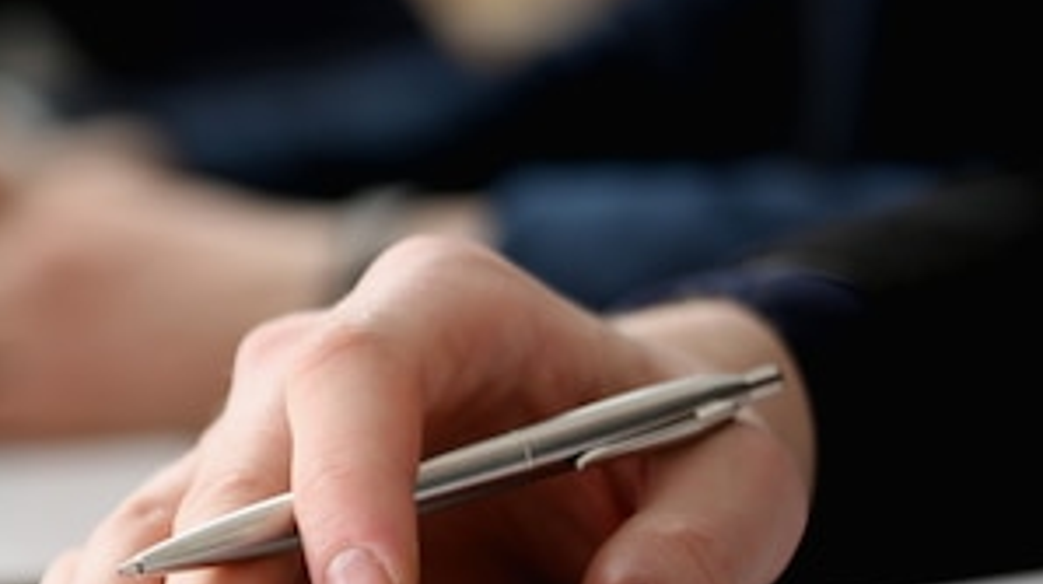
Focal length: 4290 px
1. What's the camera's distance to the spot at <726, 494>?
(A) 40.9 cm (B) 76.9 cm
B
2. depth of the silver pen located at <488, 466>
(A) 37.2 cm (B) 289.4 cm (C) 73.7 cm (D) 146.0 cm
C
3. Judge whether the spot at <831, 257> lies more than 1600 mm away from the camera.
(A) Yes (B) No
B
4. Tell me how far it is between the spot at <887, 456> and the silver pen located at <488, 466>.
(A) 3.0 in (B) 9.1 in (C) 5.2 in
C
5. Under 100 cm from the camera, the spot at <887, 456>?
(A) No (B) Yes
B
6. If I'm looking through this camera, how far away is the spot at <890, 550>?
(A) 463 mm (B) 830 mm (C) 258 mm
B
